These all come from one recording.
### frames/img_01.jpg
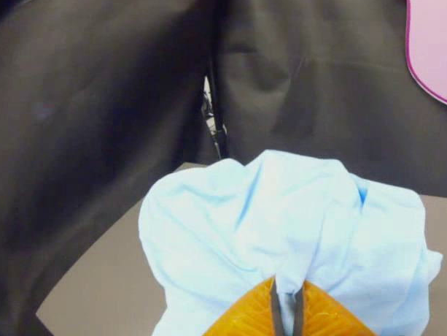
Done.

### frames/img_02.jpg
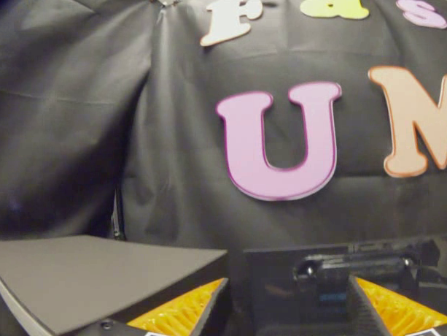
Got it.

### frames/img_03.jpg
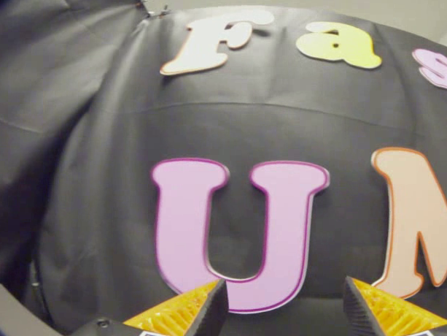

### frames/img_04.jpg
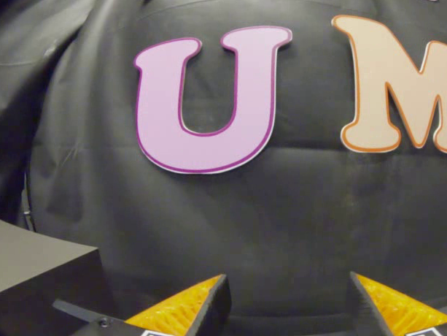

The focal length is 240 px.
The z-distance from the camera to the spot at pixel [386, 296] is 83mm.
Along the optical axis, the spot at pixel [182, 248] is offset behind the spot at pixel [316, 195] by 55mm.
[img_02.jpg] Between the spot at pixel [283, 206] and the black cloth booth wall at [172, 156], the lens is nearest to the spot at pixel [283, 206].
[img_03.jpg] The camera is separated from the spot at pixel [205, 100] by 486mm.
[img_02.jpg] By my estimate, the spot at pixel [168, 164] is 633mm from the camera.
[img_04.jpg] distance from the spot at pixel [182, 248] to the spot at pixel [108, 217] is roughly 174mm
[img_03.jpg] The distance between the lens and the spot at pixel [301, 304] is 291mm.
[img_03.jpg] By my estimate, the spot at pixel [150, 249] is 392mm from the camera.
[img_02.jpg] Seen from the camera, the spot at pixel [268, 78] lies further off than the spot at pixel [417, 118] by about 181mm.
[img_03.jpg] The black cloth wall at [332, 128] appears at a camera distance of 391mm.
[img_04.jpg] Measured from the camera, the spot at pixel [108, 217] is 436mm away.
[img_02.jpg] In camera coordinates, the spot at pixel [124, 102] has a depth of 635mm.
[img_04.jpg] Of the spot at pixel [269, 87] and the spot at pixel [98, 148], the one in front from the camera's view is the spot at pixel [269, 87].
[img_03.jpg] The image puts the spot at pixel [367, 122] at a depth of 383mm.
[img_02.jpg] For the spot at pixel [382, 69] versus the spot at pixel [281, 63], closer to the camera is the spot at pixel [382, 69].
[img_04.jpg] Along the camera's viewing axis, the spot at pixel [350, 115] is 328mm out.
